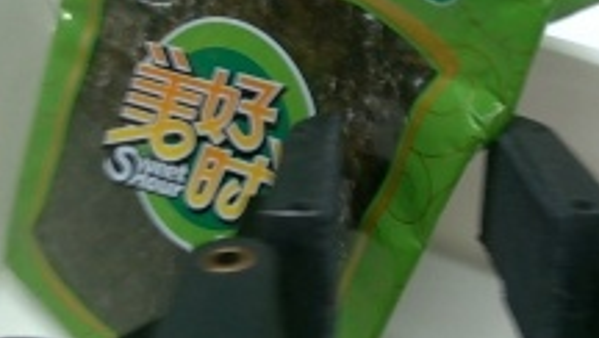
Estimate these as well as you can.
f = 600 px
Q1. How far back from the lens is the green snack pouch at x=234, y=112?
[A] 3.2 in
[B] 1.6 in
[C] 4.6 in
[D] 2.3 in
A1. C

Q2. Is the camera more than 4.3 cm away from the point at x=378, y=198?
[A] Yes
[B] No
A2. A

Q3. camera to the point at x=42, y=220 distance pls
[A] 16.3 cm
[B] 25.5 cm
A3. A

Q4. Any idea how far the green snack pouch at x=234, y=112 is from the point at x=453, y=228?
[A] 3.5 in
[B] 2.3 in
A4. A

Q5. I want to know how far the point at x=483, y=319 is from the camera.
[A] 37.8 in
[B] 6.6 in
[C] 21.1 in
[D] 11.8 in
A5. B

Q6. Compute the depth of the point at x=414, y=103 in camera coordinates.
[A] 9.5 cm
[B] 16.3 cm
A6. A

